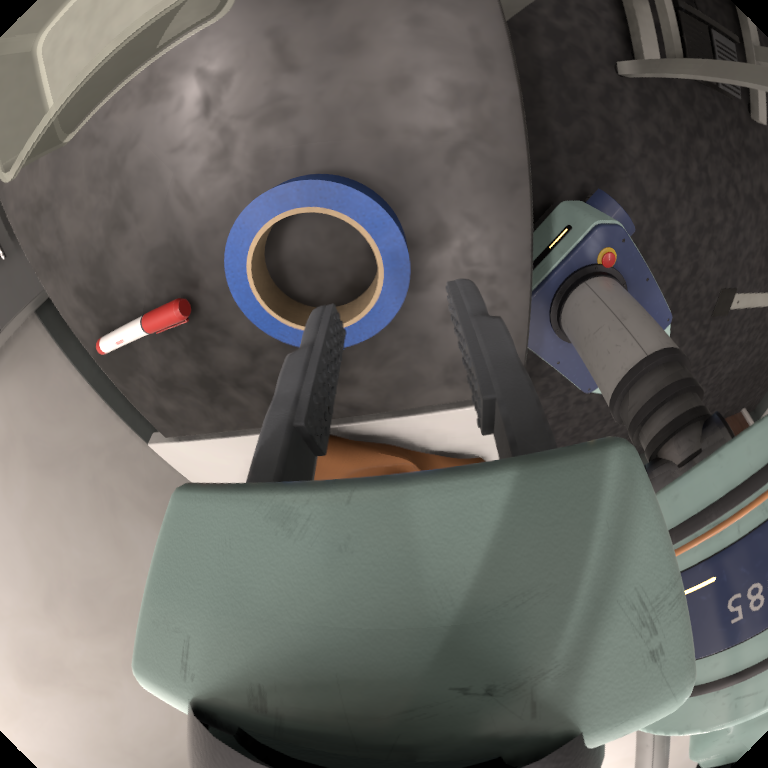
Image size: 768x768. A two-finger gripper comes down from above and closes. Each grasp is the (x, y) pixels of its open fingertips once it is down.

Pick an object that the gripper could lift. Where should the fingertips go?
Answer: [[127, 308], [149, 340]]

